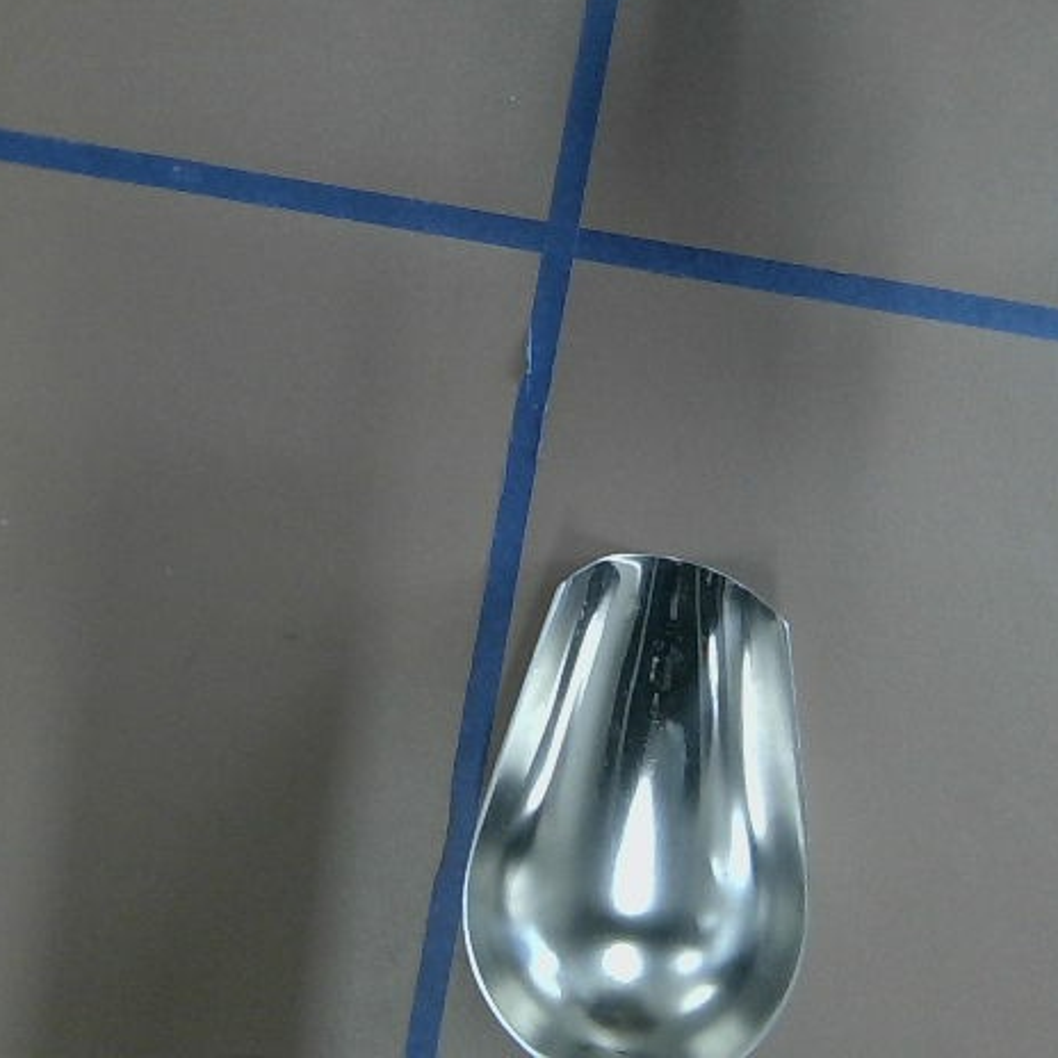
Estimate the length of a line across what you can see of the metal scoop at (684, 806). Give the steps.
Physical size ~ 9.6 cm
Opposite edges: (484, 806), (801, 806)
Apparent size = 801 - 484 = 317 px
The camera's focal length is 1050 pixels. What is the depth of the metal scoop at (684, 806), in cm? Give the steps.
Distance from the camera = focal length * physical size / apparent size = 1050 * 9.6 / 317 = 31.8 cm
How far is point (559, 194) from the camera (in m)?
0.337
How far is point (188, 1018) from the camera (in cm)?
33.7
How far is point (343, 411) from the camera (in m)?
0.337
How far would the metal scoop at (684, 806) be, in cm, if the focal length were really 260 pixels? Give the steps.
Distance from the camera = focal length * physical size / apparent size = 260 * 9.6 / 317 = 7.9 cm
